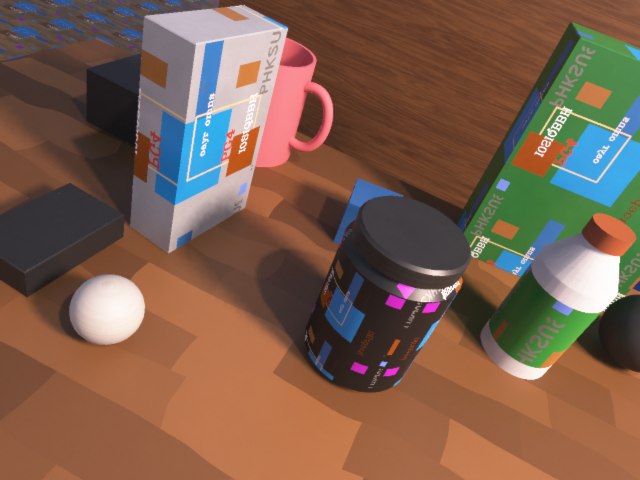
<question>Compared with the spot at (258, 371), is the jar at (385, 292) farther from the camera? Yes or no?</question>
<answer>no</answer>
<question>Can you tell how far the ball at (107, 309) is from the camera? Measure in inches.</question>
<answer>11.4 inches</answer>
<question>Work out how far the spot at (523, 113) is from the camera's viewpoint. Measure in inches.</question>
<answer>18.0 inches</answer>
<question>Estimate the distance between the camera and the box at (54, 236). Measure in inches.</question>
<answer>13.4 inches</answer>
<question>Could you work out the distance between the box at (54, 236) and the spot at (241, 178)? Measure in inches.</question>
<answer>5.9 inches</answer>
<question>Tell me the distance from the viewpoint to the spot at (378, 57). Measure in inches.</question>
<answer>33.2 inches</answer>
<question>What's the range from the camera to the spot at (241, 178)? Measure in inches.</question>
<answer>16.7 inches</answer>
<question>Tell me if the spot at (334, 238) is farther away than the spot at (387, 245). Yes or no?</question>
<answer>yes</answer>
